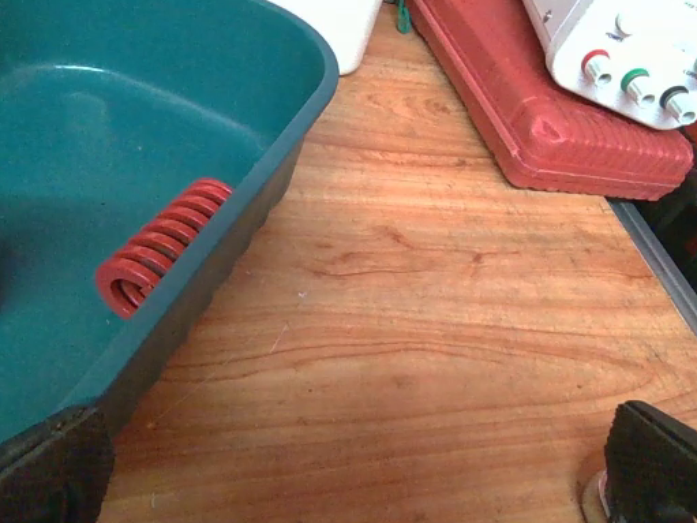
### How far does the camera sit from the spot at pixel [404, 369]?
20.0 cm

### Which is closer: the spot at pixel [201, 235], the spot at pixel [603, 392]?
the spot at pixel [201, 235]

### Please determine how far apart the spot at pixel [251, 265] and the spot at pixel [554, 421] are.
13.2 cm

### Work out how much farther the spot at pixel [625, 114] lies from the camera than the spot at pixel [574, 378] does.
6.6 cm

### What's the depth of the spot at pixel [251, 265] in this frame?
21.4 cm

